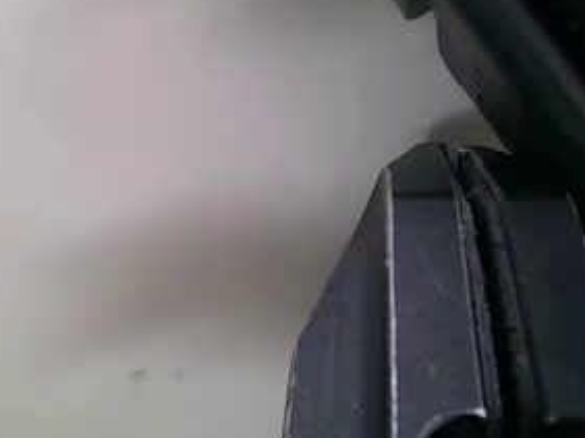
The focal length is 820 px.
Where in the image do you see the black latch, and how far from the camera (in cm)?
(548, 106), 7.4 cm

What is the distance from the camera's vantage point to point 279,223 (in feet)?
0.339

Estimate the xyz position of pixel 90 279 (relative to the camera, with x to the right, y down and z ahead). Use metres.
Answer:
(-0.026, 0.007, 0.108)

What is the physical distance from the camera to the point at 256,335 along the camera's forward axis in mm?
102

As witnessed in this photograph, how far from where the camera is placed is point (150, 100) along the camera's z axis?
4.36 inches

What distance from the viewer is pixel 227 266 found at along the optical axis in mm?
104

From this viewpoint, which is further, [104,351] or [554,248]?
[104,351]

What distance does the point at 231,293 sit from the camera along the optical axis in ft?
0.340

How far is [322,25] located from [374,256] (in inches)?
1.73

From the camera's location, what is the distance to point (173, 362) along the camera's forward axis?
10.4 cm

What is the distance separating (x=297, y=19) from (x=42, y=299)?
0.049 m

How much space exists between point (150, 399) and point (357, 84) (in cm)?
4.6

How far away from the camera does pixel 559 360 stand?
6.2 cm

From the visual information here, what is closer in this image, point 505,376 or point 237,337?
point 505,376

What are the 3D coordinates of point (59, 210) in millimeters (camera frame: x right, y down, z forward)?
(-31, -1, 111)

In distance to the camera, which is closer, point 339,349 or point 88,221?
point 339,349

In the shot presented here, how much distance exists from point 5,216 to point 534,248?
72 millimetres

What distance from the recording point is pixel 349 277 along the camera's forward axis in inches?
2.89
